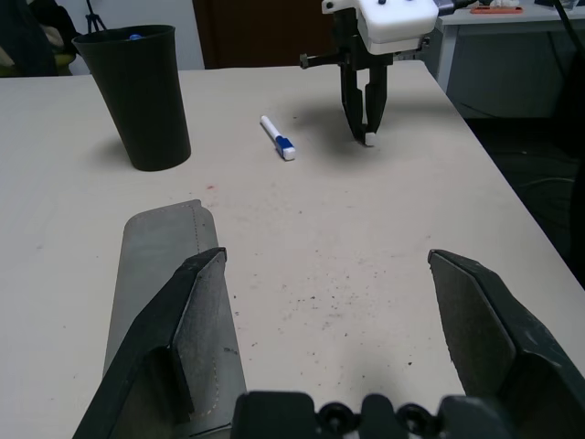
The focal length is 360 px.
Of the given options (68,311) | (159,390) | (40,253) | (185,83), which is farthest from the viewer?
(185,83)

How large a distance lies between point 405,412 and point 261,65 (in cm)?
219.1

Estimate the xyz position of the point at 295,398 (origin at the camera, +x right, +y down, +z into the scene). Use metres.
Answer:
(0.000, 0.031, 0.062)

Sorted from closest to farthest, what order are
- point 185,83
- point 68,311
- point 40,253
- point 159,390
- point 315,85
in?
point 159,390 < point 68,311 < point 40,253 < point 315,85 < point 185,83

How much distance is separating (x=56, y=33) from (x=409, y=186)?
5.190 feet

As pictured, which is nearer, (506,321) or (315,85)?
(506,321)

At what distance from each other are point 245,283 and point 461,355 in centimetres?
14.2

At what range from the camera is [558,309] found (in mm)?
185

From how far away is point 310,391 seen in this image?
0.527ft

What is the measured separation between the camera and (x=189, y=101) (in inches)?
20.00

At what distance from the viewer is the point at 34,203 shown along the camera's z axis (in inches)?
12.28

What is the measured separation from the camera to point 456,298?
0.335 feet

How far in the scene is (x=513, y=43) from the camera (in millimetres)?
1690

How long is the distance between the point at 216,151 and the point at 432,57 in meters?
1.346

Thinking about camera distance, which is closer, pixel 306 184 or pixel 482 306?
pixel 482 306

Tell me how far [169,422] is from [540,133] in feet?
7.599

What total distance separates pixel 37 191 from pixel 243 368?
11.13 inches

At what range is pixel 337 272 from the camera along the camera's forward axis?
22.0 cm

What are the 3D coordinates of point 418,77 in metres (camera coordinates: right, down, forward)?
(0.181, -0.212, 0.520)

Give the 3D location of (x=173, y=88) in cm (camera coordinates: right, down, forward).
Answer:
(-10.8, -12.0, 31.7)

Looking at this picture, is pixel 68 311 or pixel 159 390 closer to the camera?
pixel 159 390

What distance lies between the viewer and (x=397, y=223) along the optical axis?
0.253 meters

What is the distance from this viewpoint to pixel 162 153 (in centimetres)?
33.5
